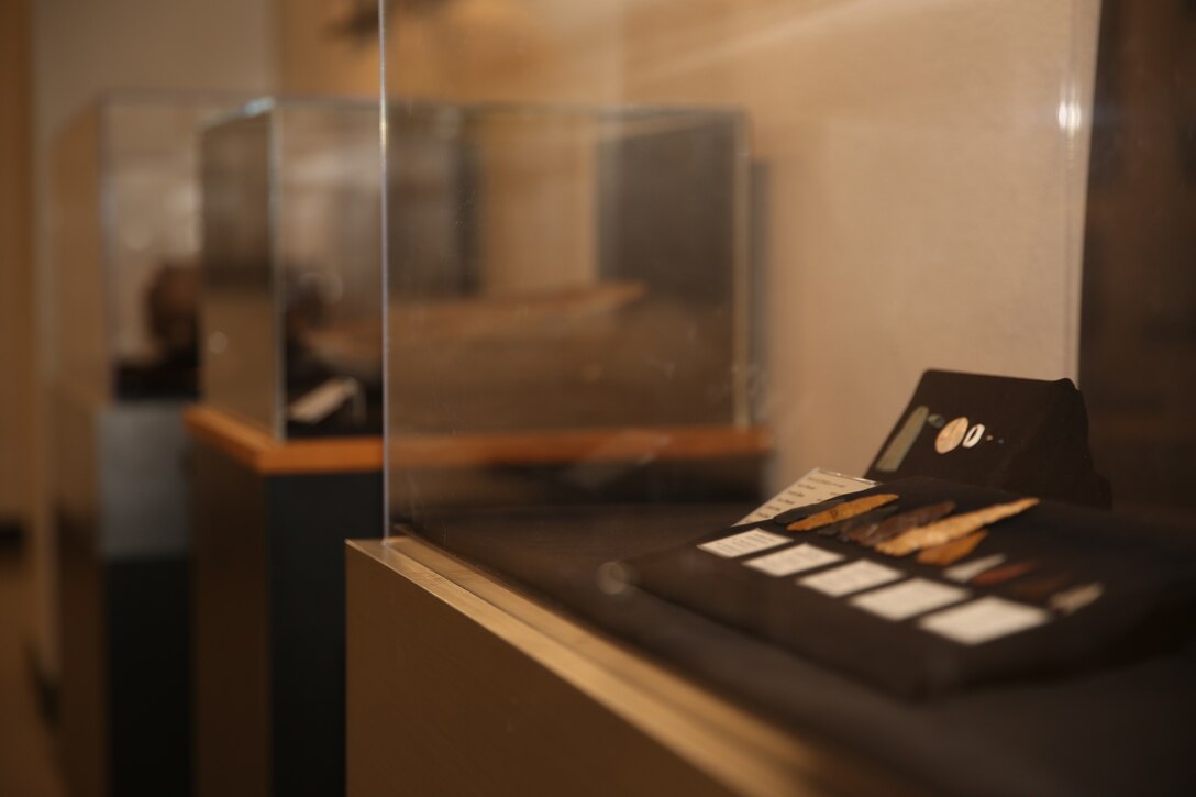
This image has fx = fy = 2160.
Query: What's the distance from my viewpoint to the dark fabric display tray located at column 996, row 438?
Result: Roughly 1.59 m from the viewpoint.
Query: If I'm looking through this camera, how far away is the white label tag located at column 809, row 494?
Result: Its depth is about 1.66 m.
